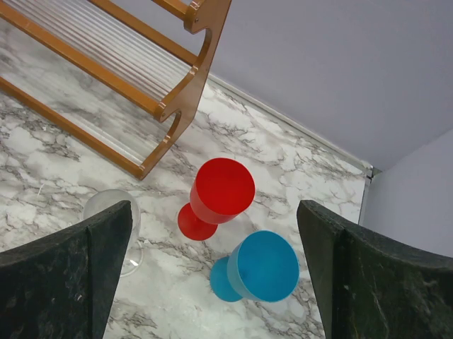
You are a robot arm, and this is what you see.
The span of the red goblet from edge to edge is 7 cm.
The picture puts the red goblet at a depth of 37 cm.
